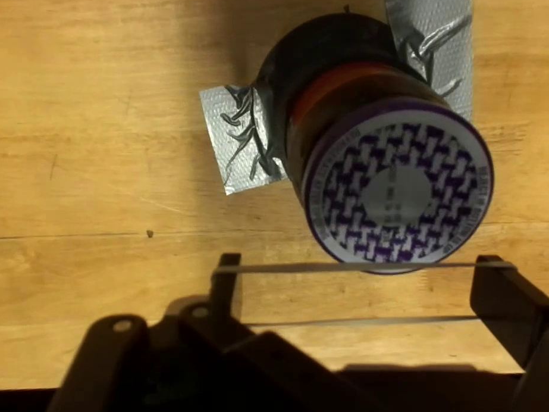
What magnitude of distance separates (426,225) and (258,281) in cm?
19.6

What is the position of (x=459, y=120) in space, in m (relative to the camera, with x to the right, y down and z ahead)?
(0.059, -0.027, 0.138)

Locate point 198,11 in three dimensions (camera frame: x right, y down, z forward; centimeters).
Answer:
(-4.3, -11.0, 24.8)

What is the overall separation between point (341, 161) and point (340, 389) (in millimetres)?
81

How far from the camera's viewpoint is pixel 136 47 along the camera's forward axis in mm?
256

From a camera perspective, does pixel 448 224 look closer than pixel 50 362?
Yes

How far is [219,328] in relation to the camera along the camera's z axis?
107mm

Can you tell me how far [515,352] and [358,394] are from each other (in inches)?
3.24

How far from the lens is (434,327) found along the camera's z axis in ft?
1.166

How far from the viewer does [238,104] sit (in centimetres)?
27.0

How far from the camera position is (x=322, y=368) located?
0.087m

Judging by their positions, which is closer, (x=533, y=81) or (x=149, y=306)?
(x=533, y=81)

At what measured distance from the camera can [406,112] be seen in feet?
0.446

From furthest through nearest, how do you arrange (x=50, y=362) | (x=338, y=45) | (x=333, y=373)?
(x=50, y=362) > (x=338, y=45) > (x=333, y=373)

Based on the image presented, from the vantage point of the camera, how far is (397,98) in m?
0.141

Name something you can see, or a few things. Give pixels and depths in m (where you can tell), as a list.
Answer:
- wooden table [43,169]: 0.287 m
- rubber band [286,268]
- black holder [328,41]: 0.231 m

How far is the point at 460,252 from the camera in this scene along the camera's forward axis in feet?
1.057

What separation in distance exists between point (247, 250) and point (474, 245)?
16.7 cm
